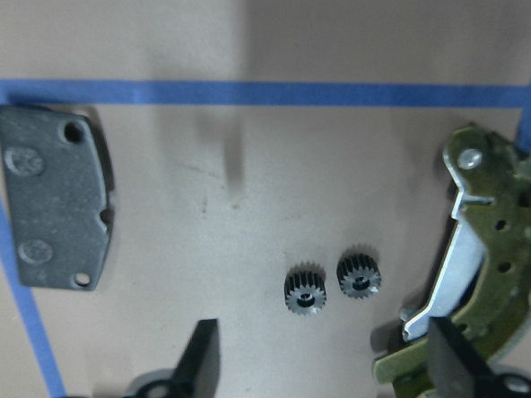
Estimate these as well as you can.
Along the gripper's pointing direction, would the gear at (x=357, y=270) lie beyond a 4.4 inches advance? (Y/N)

N

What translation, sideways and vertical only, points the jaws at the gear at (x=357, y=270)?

Right 0.8 inches, up 0.4 inches

